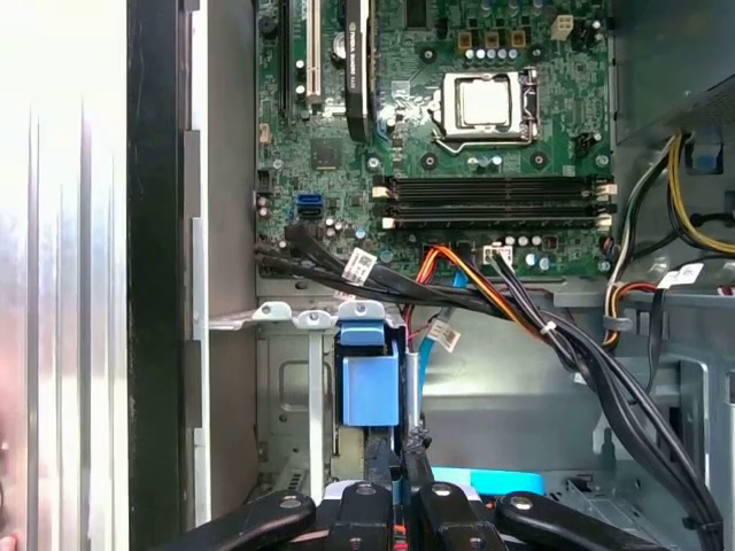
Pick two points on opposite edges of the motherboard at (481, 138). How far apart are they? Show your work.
Physical span ≈ 24.4 cm
Endpoints: (257, 138), (610, 138)
Apparent span = 610 - 257 = 353 px
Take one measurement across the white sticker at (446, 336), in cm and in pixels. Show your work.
Physical span ≈ 1.8 cm
Endpoints: (431, 326), (456, 343)
Apparent span = √((456 - 431)² + (343 - 326)²) = 30 px
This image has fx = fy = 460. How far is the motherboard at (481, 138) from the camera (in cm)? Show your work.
Distance = focal length × physical span / apparent span = 460 × 24.4 / 353 = 31.8 cm
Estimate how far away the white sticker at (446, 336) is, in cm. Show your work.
Distance = focal length × physical span / apparent span = 460 × 1.8 / 30 = 27.6 cm
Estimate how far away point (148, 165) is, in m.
0.158
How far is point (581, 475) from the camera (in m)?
0.326
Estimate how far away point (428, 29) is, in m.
0.316
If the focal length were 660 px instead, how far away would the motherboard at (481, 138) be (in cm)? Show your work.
Distance = focal length × physical span / apparent span = 660 × 24.4 / 353 = 45.6 cm
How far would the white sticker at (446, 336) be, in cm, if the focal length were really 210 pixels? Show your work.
Distance = focal length × physical span / apparent span = 210 × 1.8 / 30 = 12.6 cm
